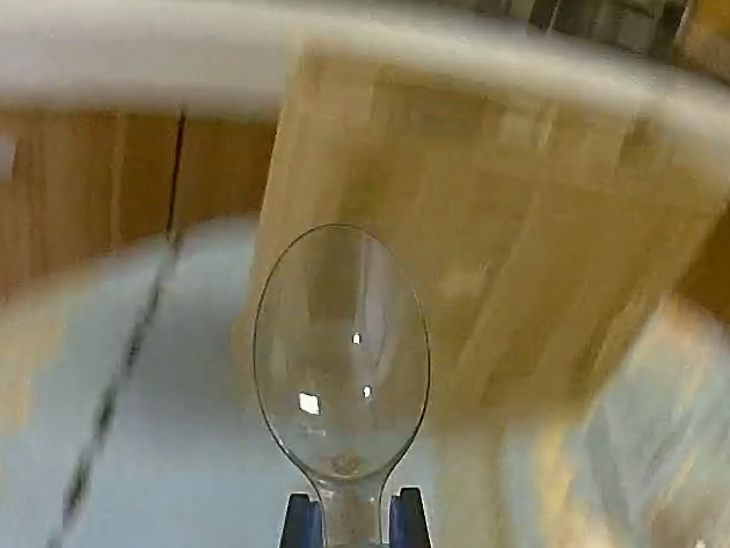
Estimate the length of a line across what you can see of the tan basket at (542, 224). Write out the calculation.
Physical size: about 14.8 cm
Edges: (451, 416), (517, 93)
Size in the image = sqrt((517 - 451)^2 + (416 - 93)^2) = 330 px
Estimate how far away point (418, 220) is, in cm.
24.4
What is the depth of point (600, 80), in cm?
48.7
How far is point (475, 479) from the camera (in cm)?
31.1
